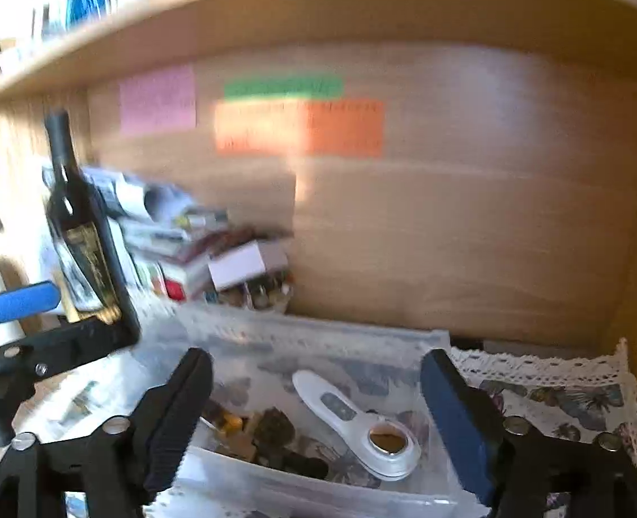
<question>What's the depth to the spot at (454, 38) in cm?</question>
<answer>The spot at (454, 38) sits 26.5 cm from the camera.</answer>
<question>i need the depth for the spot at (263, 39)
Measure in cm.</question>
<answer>Seen from the camera, the spot at (263, 39) lies at a depth of 29.6 cm.</answer>
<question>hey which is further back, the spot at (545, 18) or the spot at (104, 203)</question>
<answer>Between the spot at (104, 203) and the spot at (545, 18), the one that lies farther from the camera is the spot at (104, 203).</answer>
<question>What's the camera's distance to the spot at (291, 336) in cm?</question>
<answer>Seen from the camera, the spot at (291, 336) lies at a depth of 38.3 cm.</answer>
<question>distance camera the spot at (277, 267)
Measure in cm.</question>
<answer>The spot at (277, 267) is at a depth of 41.4 cm.</answer>
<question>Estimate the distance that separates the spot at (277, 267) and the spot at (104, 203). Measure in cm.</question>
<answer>The 3D distance between the spot at (277, 267) and the spot at (104, 203) comes to 22.3 cm.</answer>
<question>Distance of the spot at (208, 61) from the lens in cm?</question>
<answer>In this image, the depth of the spot at (208, 61) is roughly 37.0 cm.</answer>
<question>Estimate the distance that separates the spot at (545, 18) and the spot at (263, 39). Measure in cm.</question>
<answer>As the crow flies, the spot at (545, 18) to the spot at (263, 39) is 25.7 cm.</answer>
